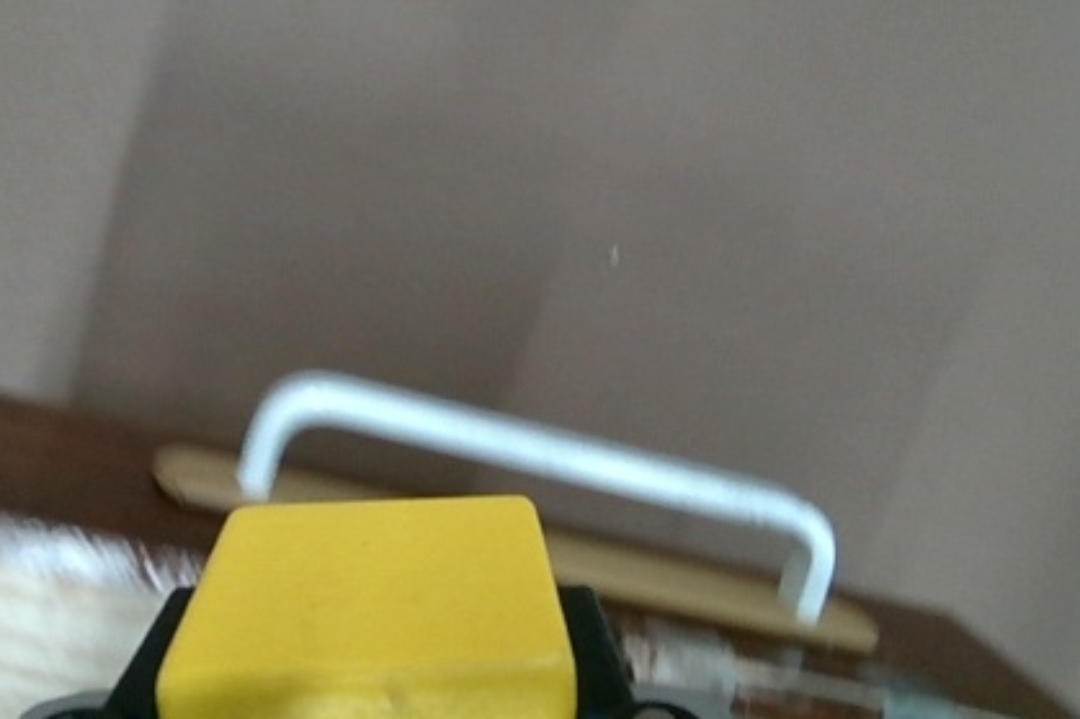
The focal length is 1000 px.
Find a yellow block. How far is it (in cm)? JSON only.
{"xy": [367, 684], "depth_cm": 11.7}
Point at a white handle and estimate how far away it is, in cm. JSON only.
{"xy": [308, 400], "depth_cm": 24.9}
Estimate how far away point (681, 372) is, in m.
0.420
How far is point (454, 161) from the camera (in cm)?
38.8
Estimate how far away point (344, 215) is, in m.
0.387
